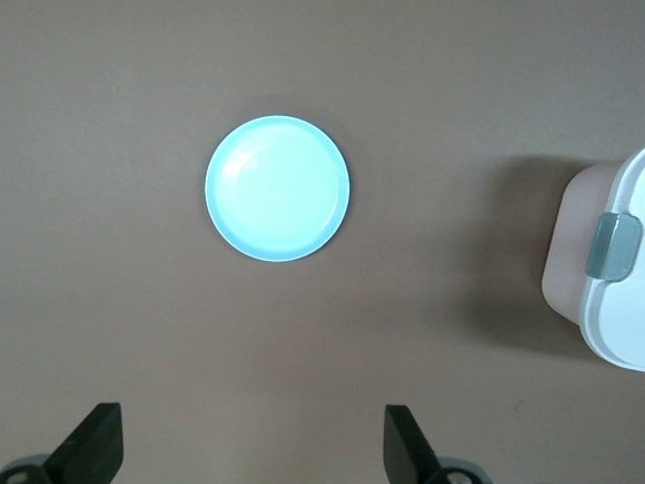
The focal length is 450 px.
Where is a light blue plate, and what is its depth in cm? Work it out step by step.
Pixel: (278, 176)
Opposite edges: (277, 116), (277, 261)
Size in pixels = 261 - 116 = 145 px
Physical size ≈ 18.5 cm
Depth = focal length · physical size / size in pixels = 450 · 18.5 / 145 = 57.4 cm
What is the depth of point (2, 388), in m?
0.660
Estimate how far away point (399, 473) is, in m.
0.132
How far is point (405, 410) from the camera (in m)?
0.143
